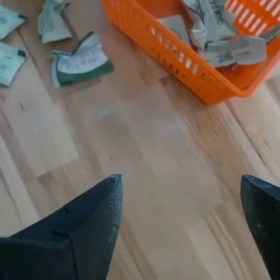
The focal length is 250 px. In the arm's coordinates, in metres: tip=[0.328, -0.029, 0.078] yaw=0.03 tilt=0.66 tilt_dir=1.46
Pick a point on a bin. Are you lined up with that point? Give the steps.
Bin: pixel (165, 47)
Spot straight below the gripper: (161, 198)
Error right in the image ≈ -0.001 m
Error up in the image ≈ 0.108 m
Image right, in the arm's axes = (cos(yaw), sin(yaw)) = (cos(0.03), sin(0.03)) = (1.000, 0.030)
Image up, in the arm's axes = (-sin(yaw), cos(yaw)) = (-0.030, 1.000)
Move = error right · image right + error up · image up = -0.001 · (1.000, 0.030) + 0.108 · (-0.030, 1.000) = (-0.004, 0.108) m
Target = tip + move = (0.328, -0.029) + (-0.004, 0.108) = (0.324, 0.079) m
Distance to move = √((-0.004)² + 0.108²) = 0.108 m
Lined up (within 0.02 m)? 0.108 ≥ 0.02, so no
